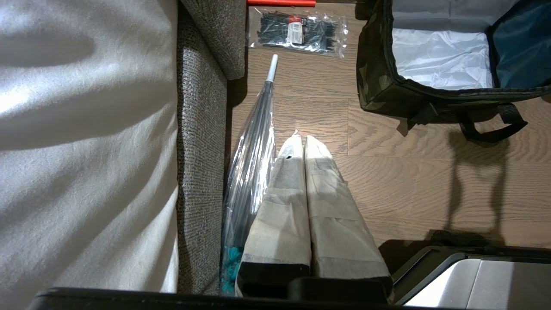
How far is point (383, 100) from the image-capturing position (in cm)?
57.9

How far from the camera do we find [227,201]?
1.942ft

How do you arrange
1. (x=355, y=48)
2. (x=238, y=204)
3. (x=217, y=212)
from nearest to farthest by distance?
(x=217, y=212) < (x=238, y=204) < (x=355, y=48)

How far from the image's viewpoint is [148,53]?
0.243m

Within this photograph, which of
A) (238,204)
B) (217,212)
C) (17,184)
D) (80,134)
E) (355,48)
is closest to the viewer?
(17,184)

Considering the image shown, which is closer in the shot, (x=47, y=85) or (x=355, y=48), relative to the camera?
(x=47, y=85)

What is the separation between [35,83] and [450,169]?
72.3 centimetres

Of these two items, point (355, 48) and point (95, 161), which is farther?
point (355, 48)

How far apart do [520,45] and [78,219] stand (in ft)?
2.544

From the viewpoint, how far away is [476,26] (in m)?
0.619

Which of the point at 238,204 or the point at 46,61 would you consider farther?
the point at 238,204

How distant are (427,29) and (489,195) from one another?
0.407 m

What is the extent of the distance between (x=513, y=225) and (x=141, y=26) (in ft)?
2.634

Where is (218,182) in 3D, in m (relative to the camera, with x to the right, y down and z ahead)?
(-0.096, 0.040, 0.484)

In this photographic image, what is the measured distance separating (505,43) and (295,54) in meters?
0.452

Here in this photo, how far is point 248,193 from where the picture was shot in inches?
23.23

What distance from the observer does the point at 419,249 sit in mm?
623

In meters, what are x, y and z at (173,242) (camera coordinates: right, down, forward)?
(-0.106, 0.088, 0.295)

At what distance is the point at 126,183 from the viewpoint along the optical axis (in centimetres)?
20.8

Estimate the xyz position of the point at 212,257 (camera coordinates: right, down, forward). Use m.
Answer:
(-0.099, 0.159, 0.451)

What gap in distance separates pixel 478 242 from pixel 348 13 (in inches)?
24.11

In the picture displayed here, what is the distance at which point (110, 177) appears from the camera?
0.622 ft

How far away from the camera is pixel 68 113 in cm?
15.4
